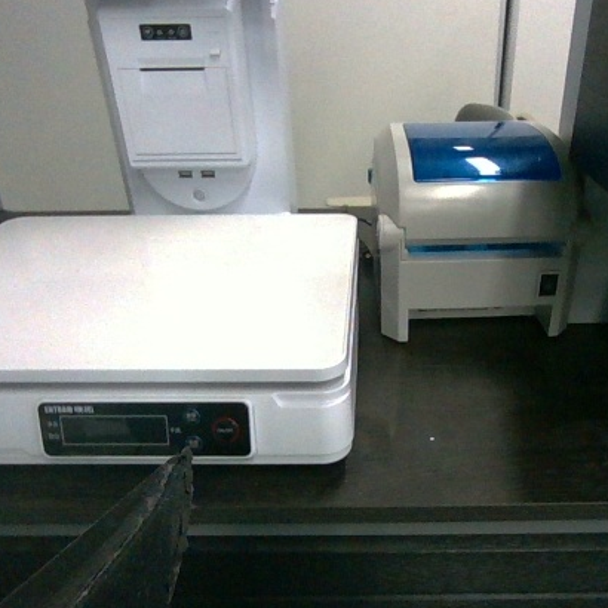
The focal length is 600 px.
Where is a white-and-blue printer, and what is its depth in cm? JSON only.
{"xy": [476, 197], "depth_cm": 49.3}
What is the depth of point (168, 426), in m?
0.369
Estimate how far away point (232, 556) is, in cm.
39.8
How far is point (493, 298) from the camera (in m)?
0.538
